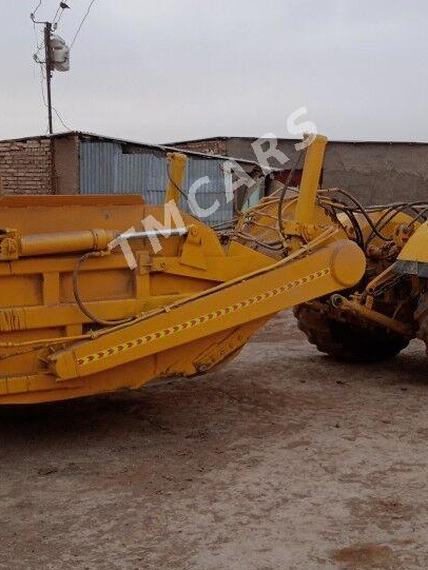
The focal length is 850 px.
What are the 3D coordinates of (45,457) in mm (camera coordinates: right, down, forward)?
(-986, 1013, 5019)

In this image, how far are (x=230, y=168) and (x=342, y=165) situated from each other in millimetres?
6678

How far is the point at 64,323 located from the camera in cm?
496

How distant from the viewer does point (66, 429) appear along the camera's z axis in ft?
18.3

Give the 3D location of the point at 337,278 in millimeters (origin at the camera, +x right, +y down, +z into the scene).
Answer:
(860, -45, 5860)

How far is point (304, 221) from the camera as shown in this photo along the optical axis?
604cm

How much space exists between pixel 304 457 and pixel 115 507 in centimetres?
124

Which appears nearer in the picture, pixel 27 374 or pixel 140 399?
pixel 27 374

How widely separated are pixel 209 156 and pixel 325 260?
1055 centimetres

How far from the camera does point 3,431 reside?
5.54 metres

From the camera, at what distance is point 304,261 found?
18.7 ft

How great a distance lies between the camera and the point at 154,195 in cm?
1697

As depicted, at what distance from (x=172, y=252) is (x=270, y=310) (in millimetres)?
750

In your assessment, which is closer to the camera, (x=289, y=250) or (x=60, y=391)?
(x=60, y=391)

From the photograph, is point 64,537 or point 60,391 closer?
point 64,537

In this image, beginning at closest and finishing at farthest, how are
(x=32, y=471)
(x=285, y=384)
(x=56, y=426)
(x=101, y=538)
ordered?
(x=101, y=538) < (x=32, y=471) < (x=56, y=426) < (x=285, y=384)

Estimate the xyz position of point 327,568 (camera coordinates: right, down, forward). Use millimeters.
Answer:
(456, 1138, 3424)

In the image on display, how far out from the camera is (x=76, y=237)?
16.1 ft

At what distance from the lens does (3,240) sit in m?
4.71

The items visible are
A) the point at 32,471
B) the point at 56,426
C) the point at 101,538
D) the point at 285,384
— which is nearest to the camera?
the point at 101,538

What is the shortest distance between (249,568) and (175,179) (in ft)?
9.71

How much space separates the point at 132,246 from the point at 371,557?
2.43 metres

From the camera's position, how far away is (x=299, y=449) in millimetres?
5093
